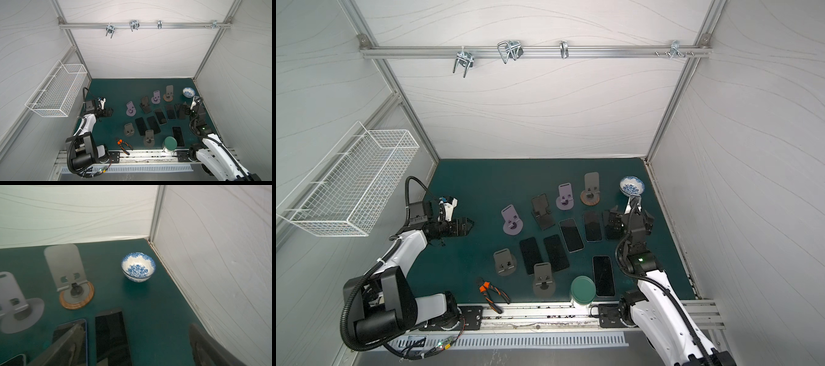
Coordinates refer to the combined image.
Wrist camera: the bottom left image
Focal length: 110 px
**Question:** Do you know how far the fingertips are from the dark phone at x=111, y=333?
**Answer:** 20.0 cm.

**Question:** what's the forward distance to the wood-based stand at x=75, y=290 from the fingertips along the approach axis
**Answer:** 19.6 cm more.

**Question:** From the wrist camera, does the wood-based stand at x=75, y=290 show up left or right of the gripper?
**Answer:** The answer is left.

